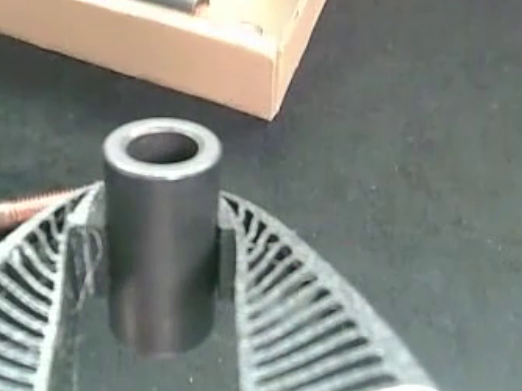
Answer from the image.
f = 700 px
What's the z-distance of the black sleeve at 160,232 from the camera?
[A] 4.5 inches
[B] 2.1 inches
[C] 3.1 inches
[A] 4.5 inches
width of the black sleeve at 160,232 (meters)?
0.019 meters
